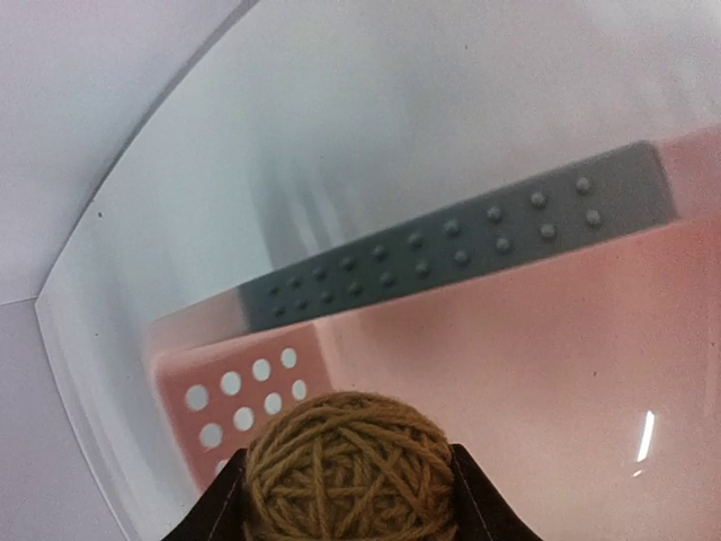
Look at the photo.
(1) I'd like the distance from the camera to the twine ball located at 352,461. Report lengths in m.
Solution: Around 0.071 meters.
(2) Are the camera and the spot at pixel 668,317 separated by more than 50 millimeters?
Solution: Yes.
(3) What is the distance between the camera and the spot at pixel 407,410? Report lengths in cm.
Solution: Around 8.0 centimeters.
